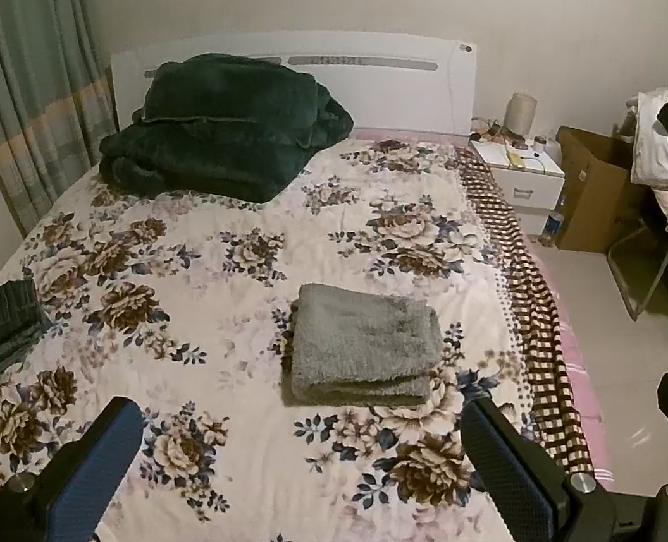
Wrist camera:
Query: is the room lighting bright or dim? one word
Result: Dim
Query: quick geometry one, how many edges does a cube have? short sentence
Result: A cube has 12 edges.
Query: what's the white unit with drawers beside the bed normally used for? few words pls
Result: Keeping small items within reach
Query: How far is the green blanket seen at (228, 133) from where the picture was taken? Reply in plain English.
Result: The green blanket seen at (228, 133) appears at a camera distance of 129.3 cm.
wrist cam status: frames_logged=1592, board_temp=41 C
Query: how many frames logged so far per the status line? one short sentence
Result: The status line shows 1592 frames logged.
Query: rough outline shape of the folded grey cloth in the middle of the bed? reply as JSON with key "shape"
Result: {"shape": "rectangle"}
